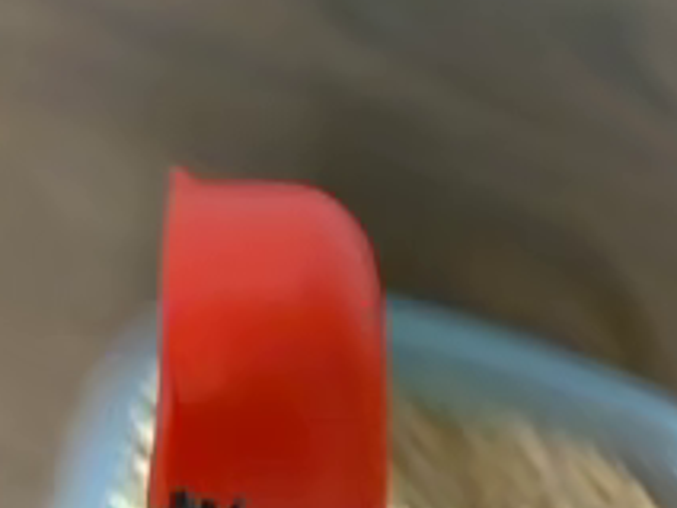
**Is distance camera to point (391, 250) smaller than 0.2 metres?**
No

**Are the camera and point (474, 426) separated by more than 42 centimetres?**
No

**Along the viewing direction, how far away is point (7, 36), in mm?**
304 millimetres, roughly.

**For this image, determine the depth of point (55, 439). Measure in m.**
Roughly 0.279 metres.

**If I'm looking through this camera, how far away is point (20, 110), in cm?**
Looks like 30.0 centimetres.

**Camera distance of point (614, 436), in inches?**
It's roughly 10.4 inches from the lens.

